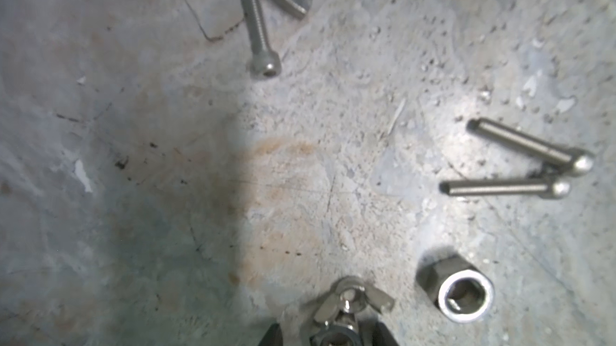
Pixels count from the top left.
approach-axis distance from fingertips to the silver screw at (574, 161)	0.5 in
required lateral move for the silver screw at (574, 161)	right
